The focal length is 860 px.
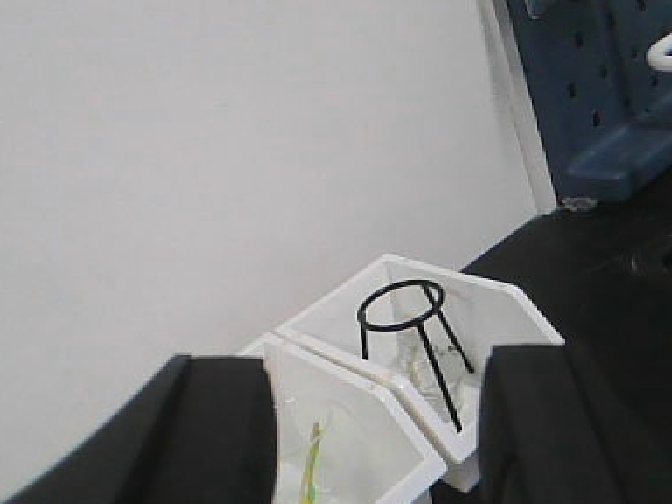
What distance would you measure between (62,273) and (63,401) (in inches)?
4.63

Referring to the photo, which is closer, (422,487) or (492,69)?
(422,487)

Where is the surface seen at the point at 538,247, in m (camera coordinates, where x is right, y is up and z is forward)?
(0.250, 0.005, 1.061)

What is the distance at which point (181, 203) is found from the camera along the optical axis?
0.846 meters

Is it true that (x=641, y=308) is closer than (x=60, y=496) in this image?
No

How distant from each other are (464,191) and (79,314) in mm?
484

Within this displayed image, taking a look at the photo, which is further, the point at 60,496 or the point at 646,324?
the point at 646,324

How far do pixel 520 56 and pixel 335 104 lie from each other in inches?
10.84

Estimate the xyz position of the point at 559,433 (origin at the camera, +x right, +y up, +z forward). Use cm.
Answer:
(2.5, -2.0, 9.8)

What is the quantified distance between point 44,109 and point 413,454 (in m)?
0.424

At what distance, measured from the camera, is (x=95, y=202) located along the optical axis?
797mm

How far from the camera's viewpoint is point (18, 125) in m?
0.747

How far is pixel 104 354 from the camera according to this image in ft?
2.721

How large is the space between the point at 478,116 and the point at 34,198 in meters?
0.538

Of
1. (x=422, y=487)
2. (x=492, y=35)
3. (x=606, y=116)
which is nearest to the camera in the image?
(x=422, y=487)

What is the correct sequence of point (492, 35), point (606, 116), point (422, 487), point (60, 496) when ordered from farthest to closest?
1. point (606, 116)
2. point (492, 35)
3. point (422, 487)
4. point (60, 496)

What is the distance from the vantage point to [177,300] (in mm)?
862

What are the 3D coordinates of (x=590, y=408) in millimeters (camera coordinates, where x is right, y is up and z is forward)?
(30, -18, 103)

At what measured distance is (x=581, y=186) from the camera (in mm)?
1099

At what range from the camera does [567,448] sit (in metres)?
0.095

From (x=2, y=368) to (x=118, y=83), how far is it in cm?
26.7

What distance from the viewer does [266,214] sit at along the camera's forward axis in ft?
2.963

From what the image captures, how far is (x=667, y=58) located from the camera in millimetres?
953
